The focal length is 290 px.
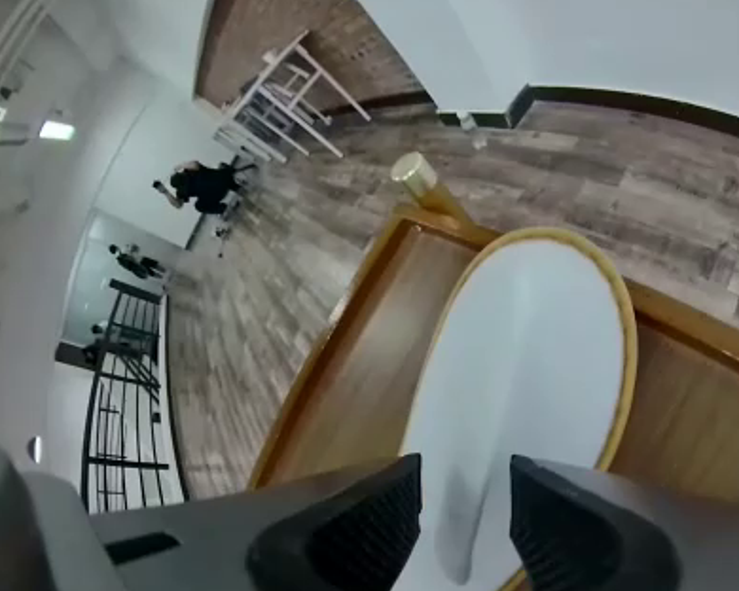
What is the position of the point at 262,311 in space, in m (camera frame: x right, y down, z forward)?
(-0.745, 0.103, 2.050)

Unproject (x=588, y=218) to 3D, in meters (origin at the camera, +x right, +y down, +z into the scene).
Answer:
(0.659, -0.261, 0.708)

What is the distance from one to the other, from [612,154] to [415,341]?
1.071 meters

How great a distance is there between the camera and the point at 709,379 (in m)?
0.058

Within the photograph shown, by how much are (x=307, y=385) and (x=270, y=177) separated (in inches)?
139.04

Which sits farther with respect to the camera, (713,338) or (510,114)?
(510,114)

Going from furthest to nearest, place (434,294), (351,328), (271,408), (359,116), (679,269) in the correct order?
(359,116)
(271,408)
(679,269)
(351,328)
(434,294)

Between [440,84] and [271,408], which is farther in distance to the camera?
[271,408]

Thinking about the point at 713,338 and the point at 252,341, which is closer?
the point at 713,338

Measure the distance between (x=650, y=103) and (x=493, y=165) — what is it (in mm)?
657

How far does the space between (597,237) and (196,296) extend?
14.350ft

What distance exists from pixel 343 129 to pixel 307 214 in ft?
2.802

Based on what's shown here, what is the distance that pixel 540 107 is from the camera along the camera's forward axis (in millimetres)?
986

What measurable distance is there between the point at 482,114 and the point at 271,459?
4.593ft

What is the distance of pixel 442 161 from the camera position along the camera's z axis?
4.222 ft

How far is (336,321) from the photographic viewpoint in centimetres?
22.8

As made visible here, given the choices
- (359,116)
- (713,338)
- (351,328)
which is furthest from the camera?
(359,116)

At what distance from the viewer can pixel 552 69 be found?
32.16 inches

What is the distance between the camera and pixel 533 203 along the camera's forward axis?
2.848 ft

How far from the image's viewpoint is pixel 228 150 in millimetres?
4972

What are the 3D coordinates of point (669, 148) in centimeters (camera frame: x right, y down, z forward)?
(92.3, -53.2, 55.5)

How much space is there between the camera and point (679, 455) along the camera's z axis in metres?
0.060

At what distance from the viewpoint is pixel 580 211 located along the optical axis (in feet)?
2.401
